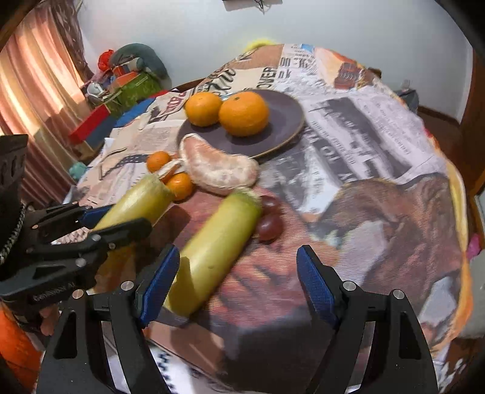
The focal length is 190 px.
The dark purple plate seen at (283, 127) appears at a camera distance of 0.230 meters.
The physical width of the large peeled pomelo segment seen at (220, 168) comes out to 0.046 meters.
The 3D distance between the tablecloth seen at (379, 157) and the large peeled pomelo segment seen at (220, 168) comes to 0.193 meters.
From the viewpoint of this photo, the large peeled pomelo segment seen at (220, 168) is 0.188 meters away.
